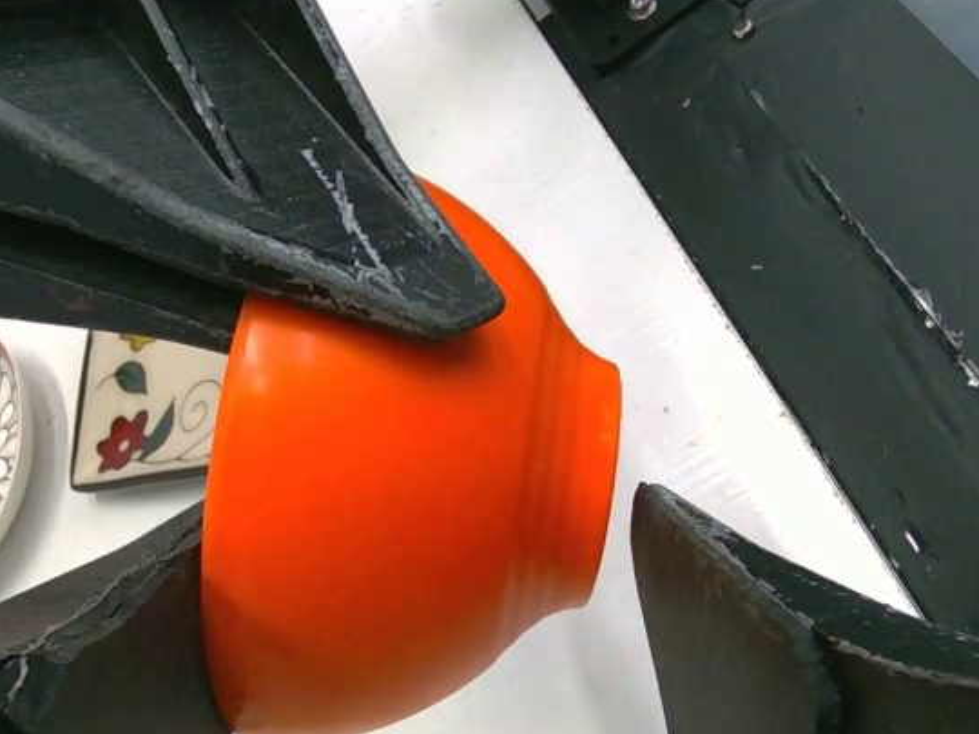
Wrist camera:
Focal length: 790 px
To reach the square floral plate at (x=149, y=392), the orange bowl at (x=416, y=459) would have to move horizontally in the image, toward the left.
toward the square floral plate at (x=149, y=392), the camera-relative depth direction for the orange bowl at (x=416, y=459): farther
